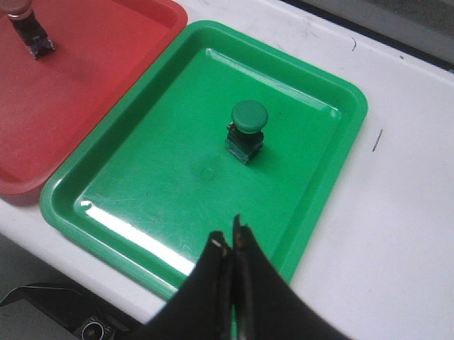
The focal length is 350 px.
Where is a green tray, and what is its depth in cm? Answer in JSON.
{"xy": [153, 180], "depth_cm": 39.4}
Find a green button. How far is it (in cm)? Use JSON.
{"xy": [250, 115], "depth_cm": 35.5}
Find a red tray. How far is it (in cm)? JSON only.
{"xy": [55, 95], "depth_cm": 43.4}
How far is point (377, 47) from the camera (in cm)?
51.8
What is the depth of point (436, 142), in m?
0.45
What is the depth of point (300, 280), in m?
0.36
